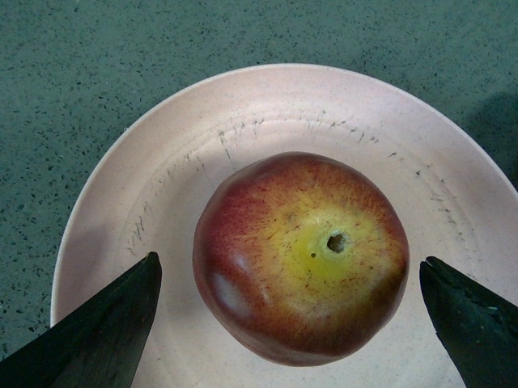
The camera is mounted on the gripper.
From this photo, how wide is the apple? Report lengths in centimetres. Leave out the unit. 7.0
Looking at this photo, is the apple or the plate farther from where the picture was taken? plate
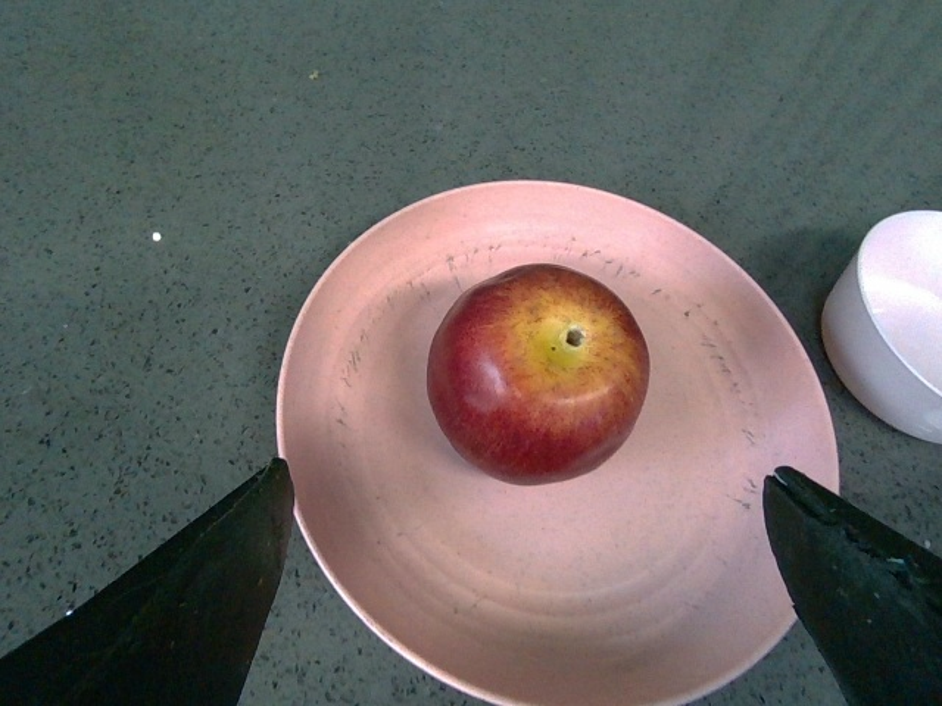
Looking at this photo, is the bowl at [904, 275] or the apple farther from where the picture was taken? bowl
